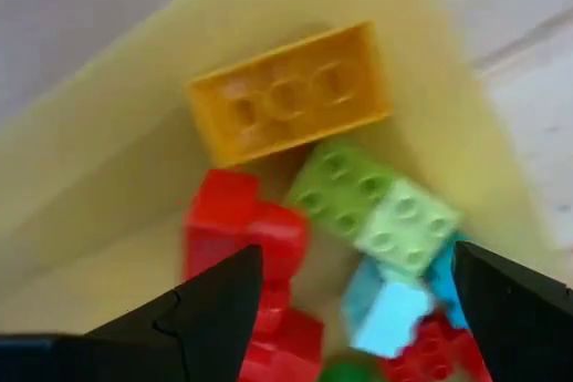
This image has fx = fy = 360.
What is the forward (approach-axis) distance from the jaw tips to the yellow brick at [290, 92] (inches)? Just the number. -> 1.1
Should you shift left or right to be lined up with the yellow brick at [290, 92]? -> left
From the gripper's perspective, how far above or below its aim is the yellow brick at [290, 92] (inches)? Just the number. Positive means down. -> -1.8
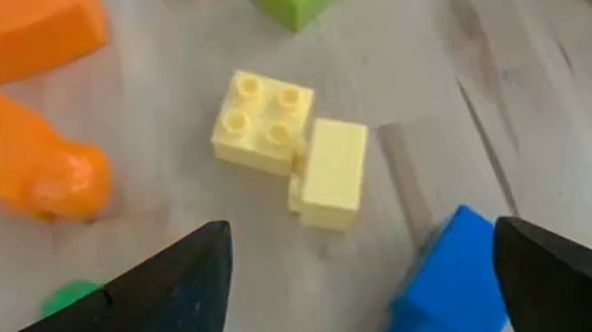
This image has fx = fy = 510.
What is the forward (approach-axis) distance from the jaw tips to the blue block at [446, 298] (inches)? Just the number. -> 1.6
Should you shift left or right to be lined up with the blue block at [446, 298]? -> right
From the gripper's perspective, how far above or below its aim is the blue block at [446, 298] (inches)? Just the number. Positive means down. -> 1.6
